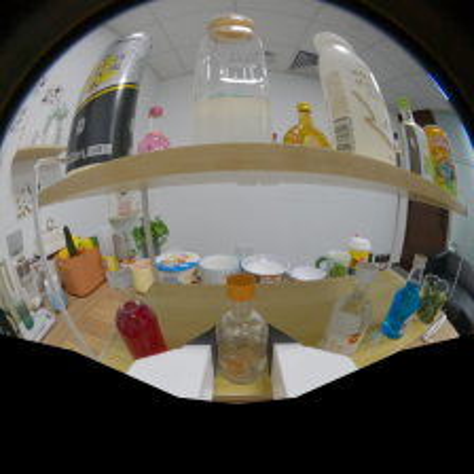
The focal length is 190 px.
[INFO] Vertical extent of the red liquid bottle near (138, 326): 8.7 cm
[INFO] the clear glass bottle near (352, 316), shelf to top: 9.9 cm
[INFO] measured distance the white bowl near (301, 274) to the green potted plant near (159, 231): 104.0 cm
